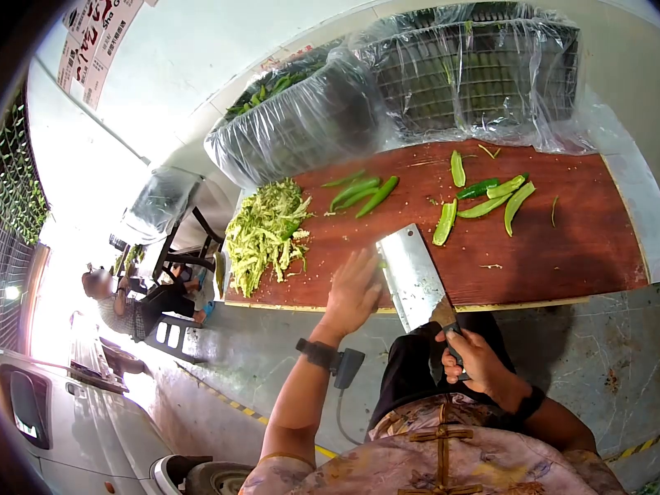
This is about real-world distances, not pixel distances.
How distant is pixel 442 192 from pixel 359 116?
0.26 metres

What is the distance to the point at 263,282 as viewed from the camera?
1.983 feet

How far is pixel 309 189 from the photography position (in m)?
0.69

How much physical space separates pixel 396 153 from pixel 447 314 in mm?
409

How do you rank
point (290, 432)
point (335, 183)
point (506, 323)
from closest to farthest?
point (290, 432) → point (335, 183) → point (506, 323)

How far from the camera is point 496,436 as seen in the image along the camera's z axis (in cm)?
19.8

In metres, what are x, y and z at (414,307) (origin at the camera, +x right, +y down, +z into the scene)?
(0.137, 0.097, 0.389)

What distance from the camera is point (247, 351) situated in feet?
4.90

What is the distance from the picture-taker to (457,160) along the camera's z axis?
468 mm

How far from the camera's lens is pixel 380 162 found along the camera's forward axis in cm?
58.6

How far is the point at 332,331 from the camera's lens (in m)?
0.39

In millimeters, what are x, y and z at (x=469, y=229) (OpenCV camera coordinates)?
(245, -35, 399)

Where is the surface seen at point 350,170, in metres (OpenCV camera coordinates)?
(0.048, -0.194, 0.620)

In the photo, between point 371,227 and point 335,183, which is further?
point 335,183

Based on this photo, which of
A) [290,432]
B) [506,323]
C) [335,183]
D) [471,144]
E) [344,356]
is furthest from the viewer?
[506,323]

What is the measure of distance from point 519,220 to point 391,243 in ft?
0.80

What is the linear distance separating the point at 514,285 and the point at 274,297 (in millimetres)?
487

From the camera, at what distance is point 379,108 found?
522 millimetres

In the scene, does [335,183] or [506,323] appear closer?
[335,183]

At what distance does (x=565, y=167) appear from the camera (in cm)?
32.8

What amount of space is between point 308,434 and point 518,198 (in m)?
0.54

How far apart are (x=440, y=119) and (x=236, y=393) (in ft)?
5.64
